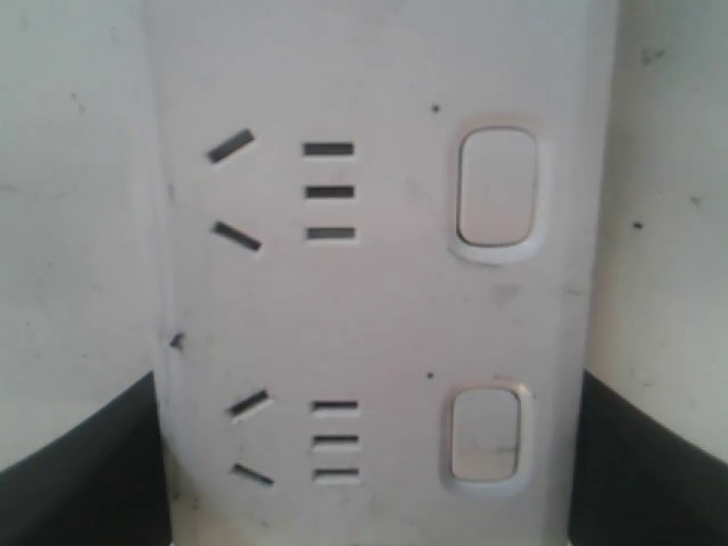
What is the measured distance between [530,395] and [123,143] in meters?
0.08

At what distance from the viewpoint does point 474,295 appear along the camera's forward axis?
0.07 metres

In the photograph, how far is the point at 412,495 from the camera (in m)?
0.08

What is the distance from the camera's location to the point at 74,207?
107mm

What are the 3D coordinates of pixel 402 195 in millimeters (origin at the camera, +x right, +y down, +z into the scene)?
(5, -7, 69)

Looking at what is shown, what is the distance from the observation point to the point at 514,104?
0.07 meters

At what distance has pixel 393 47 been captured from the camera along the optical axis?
2.55 inches

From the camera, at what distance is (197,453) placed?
8.4 cm

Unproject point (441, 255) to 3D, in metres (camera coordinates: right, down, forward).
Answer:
(0.010, 0.001, 0.071)

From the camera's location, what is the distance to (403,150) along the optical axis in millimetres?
68

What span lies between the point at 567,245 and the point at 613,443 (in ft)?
0.09

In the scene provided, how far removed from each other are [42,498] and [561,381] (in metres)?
0.07

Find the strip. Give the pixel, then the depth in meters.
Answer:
[375, 307], 0.074 meters

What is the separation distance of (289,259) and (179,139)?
0.066 feet

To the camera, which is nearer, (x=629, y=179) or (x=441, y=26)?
(x=441, y=26)

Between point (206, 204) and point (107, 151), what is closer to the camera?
point (206, 204)

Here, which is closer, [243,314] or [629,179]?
[243,314]

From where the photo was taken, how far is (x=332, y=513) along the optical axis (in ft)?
0.28
